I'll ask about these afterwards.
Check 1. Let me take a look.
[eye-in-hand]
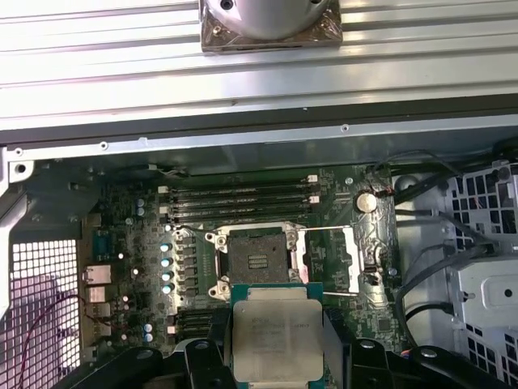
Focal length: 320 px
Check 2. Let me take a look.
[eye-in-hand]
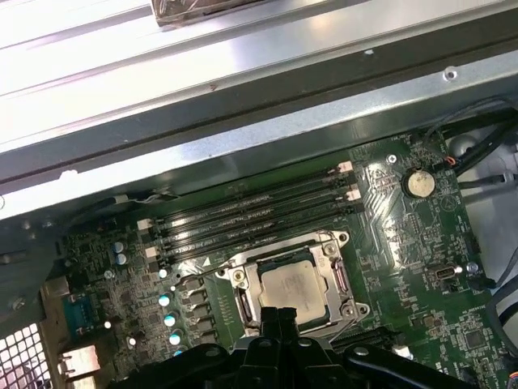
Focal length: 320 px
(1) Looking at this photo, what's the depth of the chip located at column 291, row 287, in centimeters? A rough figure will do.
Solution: 23
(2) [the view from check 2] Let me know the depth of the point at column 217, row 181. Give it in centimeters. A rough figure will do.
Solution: 24
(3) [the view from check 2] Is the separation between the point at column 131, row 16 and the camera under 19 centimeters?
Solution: no
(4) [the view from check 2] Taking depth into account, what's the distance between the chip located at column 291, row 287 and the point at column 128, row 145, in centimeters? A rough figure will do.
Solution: 17
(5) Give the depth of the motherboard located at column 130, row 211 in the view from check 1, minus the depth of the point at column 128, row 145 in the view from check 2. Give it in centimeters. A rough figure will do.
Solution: 24
